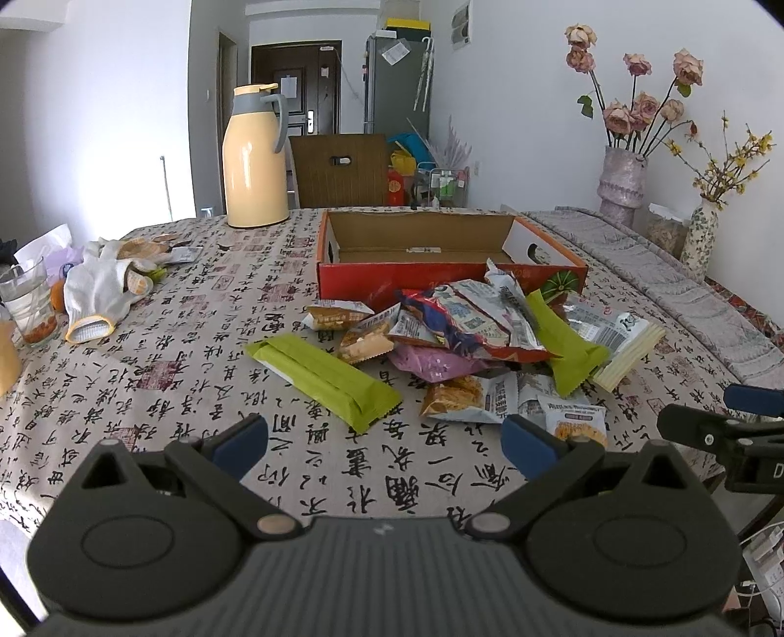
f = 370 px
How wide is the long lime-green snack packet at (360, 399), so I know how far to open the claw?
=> about 0.040 meters
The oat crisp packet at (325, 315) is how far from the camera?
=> about 0.337 meters
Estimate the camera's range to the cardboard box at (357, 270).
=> about 0.376 meters
